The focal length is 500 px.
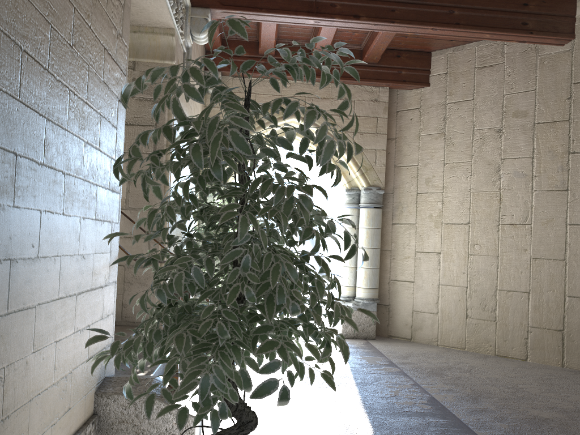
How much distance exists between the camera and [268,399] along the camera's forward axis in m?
3.36

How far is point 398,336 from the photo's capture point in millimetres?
5885

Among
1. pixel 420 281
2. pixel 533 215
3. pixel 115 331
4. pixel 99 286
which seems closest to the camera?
pixel 99 286

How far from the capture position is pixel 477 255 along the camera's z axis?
17.5ft

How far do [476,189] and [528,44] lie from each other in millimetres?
1526

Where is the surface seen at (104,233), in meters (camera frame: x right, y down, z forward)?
(-0.77, -0.03, 2.09)

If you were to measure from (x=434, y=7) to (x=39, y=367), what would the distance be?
4.11 metres

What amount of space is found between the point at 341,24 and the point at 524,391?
3317 mm

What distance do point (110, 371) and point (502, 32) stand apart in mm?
4067

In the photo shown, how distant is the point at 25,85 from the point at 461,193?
487cm

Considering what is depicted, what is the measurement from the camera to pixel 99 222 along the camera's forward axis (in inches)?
79.4

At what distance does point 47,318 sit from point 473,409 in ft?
9.22

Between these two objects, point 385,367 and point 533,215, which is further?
point 533,215

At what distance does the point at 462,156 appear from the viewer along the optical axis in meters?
5.48

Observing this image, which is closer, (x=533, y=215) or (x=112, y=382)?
(x=112, y=382)

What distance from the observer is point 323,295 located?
137 cm

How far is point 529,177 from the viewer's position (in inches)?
198

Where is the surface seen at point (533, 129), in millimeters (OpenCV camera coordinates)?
(2432, -1109, 5016)

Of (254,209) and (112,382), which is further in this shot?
(112,382)

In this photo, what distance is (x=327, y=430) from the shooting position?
2.82 meters

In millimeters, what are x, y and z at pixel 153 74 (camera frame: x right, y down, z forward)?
(-381, -464, 1398)

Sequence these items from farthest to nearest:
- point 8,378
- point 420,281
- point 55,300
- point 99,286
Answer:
point 420,281 → point 99,286 → point 55,300 → point 8,378

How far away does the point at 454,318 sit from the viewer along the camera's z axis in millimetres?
5462
